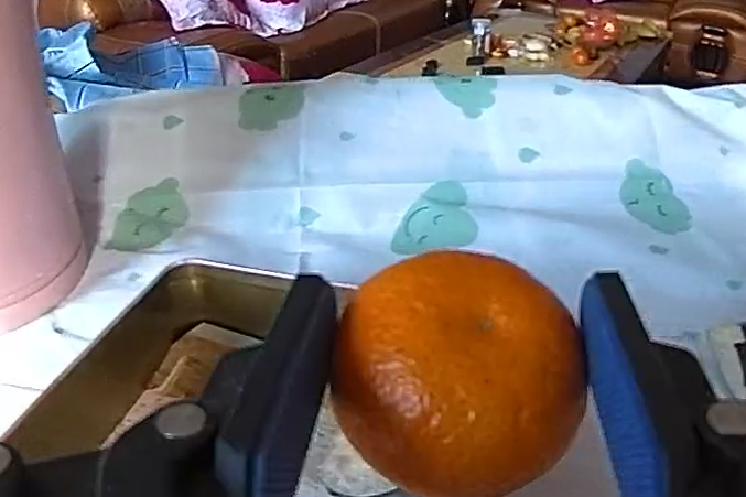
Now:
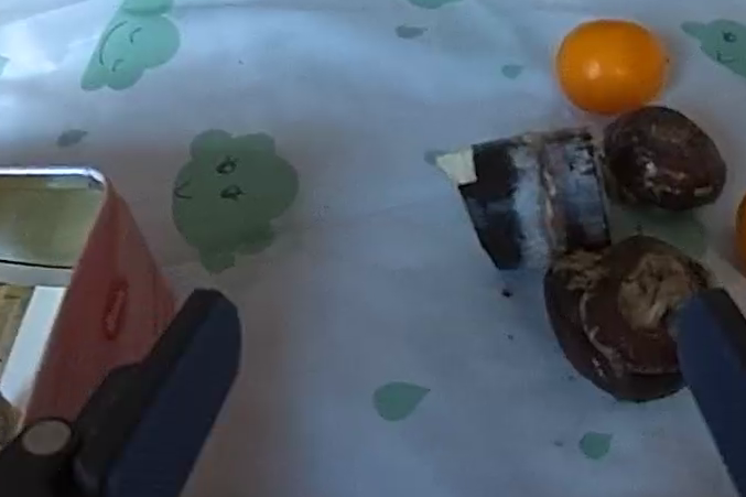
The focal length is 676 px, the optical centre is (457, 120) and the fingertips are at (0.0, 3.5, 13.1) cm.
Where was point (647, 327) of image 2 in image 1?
out of view
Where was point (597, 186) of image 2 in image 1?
out of view
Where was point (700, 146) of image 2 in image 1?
out of view
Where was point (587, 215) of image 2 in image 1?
out of view
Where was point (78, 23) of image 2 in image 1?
[385, 200]
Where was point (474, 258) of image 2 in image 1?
[735, 391]
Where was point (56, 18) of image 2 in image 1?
[365, 191]
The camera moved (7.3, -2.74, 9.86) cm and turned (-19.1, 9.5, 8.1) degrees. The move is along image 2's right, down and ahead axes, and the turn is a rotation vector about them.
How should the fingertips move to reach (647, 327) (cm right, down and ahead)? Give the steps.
Match in image 1: out of view, so can't triangulate
Depth ≈ 14.7 cm
Right of the camera ≈ 4.4 cm
Down from the camera ≈ 4.8 cm
Offset = (right, down, depth) − fingertips = (4.4, 4.8, 14.7) − (0.0, 3.5, 13.1) = (4.4, 1.3, 1.6) cm
Between the fingers? maybe
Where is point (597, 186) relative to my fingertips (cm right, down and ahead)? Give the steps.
Match in image 1: out of view, so can't triangulate
Depth ≈ 16.9 cm
Right of the camera = (x − centre x) × depth ÷ focal length = (597 − 457) × 16.9 ÷ 676 = 3.5 cm
Down from the camera = (y − centre y) × depth ÷ focal length = (186 − 120) × 16.9 ÷ 676 = 1.6 cm
Offset = (right, down, depth) − fingertips = (3.5, 1.6, 16.9) − (0.0, 3.5, 13.1) = (3.5, -1.9, 3.8) cm
Between the fingers? no
